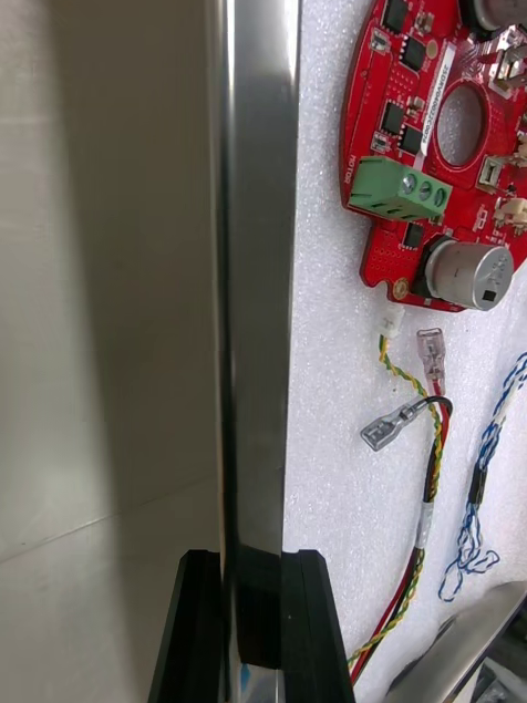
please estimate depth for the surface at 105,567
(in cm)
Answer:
11.8 cm.
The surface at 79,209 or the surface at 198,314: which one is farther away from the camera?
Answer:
The surface at 198,314.
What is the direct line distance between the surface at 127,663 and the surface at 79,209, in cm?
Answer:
13.7 cm.
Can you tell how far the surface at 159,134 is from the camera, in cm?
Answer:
9.2 cm.
